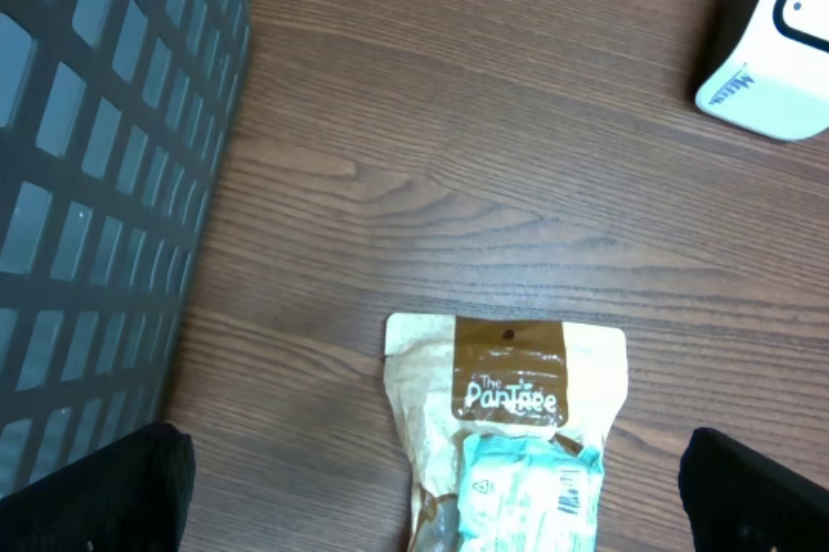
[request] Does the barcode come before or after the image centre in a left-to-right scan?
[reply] after
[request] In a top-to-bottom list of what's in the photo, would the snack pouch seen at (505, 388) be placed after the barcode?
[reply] no
